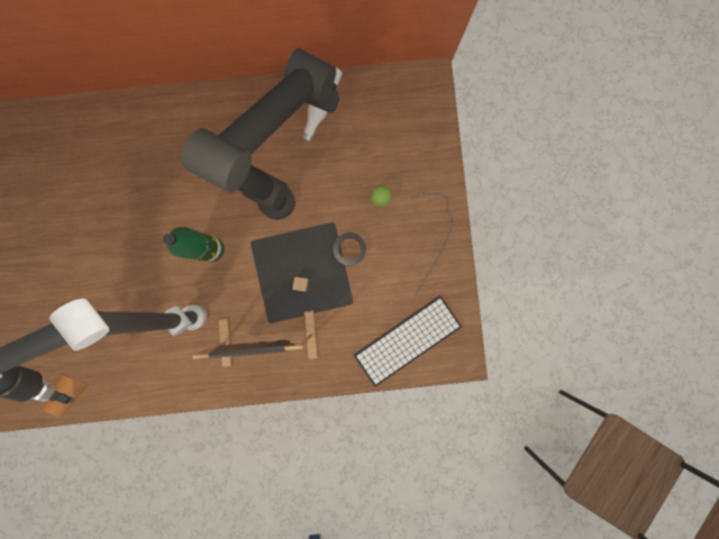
Question: The bottle near (x=193, y=245) is it farther from camera than the point at (x=128, y=328)?
1: No
2: Yes
Answer: 2

Question: The keyboard near (x=407, y=340) is it farther from camera than the cup near (x=67, y=390)?
1: No
2: Yes
Answer: 2

Question: The point at (x=78, y=153) is it farther from camera than the point at (x=396, y=396)?
1: Yes
2: No
Answer: 2

Question: The point at (x=565, y=404) is it farther from camera than the point at (x=321, y=314)?
1: No
2: Yes
Answer: 2

Question: The point at (x=301, y=93) is it farther from camera than the point at (x=223, y=331)?
1: Yes
2: No
Answer: 2

Question: what's the real distance the keyboard near (x=407, y=340) to the point at (x=565, y=404)
1: 0.52 meters
2: 2.54 meters
3: 0.89 meters
4: 1.50 meters
Answer: 4

